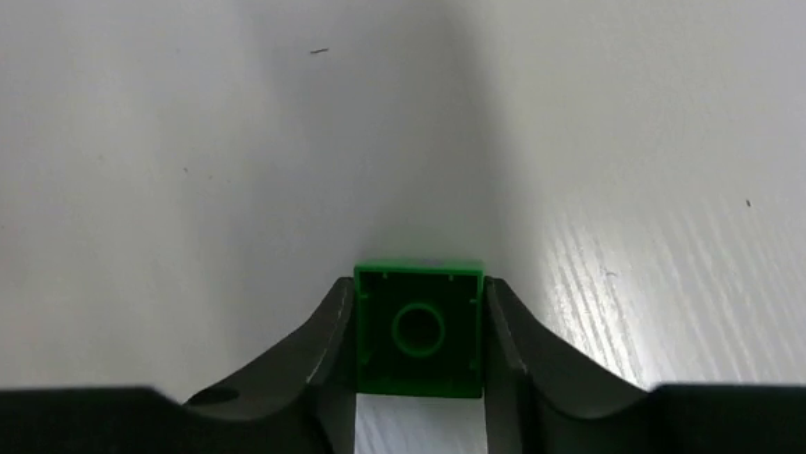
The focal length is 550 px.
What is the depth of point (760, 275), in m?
0.14
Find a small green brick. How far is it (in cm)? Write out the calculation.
Position in the image: (416, 308)
Edge pixels: (416, 395), (419, 262)
Apparent span = √((419 - 416)² + (395 - 262)²) = 133 px
Actual span ≈ 3.3 cm
Depth = focal length × actual span / apparent span = 550 × 3.3 / 133 = 13.6 cm
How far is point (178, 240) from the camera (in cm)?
15.8
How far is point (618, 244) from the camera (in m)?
0.15
